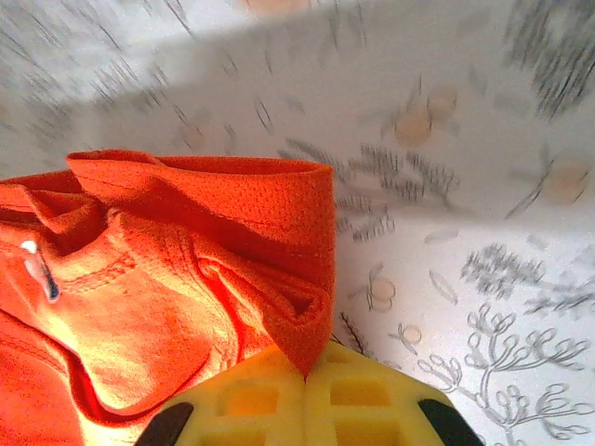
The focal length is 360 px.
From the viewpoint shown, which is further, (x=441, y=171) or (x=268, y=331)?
(x=441, y=171)

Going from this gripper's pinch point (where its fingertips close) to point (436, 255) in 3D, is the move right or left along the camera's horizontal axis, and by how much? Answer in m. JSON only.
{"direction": "right", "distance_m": 0.046}

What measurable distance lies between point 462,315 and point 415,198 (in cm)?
4.5

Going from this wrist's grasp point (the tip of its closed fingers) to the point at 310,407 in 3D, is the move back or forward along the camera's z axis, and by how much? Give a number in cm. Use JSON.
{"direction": "back", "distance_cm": 3.2}

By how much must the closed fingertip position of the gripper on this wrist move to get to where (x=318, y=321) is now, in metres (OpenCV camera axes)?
(0.003, -0.015, -0.016)

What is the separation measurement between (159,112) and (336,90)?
81 millimetres

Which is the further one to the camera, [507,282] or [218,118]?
[218,118]

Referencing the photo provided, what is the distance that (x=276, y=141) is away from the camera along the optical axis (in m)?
0.140

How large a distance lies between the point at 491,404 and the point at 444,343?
0.028 metres

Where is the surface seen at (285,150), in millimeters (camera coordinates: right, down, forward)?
(-6, -28, 139)

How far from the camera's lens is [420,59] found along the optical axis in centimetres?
11.4

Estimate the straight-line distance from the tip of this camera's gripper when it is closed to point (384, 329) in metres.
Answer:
0.057

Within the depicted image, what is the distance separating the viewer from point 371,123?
4.91 inches

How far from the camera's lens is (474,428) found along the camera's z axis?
0.135m

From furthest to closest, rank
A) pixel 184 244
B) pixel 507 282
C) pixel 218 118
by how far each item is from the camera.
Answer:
pixel 218 118
pixel 507 282
pixel 184 244

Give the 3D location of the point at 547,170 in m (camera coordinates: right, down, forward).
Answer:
(0.074, -0.016, 0.108)

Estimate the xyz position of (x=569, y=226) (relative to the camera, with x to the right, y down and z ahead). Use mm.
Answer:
(82, 1, 109)

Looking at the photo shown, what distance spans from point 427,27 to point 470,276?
0.082m

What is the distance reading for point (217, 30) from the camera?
5.47 inches

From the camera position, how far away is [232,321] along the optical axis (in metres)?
0.094

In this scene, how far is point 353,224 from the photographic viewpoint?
0.444 ft

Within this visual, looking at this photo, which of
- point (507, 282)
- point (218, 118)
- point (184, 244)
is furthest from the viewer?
point (218, 118)

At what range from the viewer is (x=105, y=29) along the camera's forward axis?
6.27 inches

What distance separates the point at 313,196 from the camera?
82 millimetres

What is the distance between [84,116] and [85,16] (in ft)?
0.146

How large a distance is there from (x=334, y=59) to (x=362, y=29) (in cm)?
1.3

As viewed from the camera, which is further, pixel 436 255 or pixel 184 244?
pixel 436 255
